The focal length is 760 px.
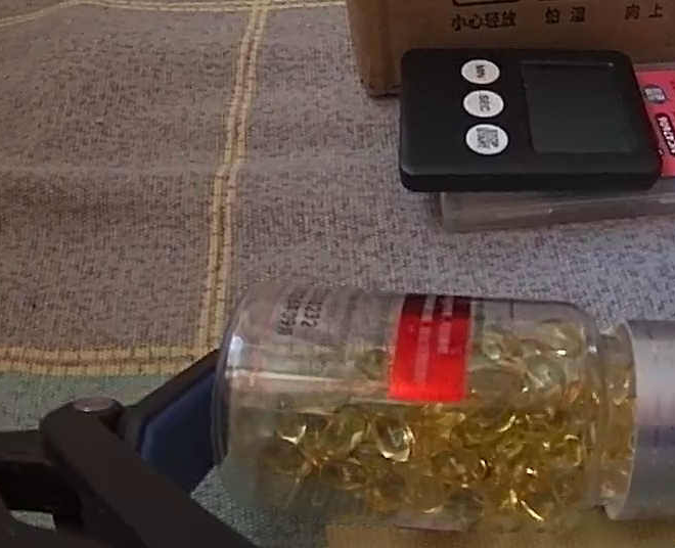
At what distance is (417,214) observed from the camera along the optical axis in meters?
0.208

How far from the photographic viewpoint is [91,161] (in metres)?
0.229

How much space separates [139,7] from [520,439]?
0.758ft

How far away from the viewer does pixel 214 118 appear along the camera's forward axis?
23.8 cm

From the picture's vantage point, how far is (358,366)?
0.416 ft

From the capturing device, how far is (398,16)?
21.2 centimetres

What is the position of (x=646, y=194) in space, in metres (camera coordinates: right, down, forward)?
(0.084, -0.021, 0.195)

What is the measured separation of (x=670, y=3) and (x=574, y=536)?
16.0cm

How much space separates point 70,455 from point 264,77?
0.605 feet

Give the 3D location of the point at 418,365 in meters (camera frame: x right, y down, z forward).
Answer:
(0.013, 0.015, 0.126)

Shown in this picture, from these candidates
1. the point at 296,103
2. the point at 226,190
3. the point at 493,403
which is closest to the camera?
the point at 493,403

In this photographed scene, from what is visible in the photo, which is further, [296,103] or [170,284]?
[296,103]

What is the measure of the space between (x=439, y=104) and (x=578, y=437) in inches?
4.39

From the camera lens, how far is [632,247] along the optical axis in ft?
0.632

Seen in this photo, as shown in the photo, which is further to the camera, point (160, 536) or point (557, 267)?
point (557, 267)

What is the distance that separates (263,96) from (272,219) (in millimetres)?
55

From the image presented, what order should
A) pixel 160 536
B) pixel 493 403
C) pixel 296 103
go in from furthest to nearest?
pixel 296 103 > pixel 493 403 > pixel 160 536

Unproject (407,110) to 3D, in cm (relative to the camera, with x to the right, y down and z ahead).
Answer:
(1.9, -4.4, 20.4)

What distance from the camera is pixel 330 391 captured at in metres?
0.126

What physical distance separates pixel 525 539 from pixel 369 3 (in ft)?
0.486

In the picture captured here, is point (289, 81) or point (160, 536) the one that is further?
point (289, 81)

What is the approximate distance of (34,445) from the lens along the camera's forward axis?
0.318 ft

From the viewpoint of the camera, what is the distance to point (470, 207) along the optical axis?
0.655 feet
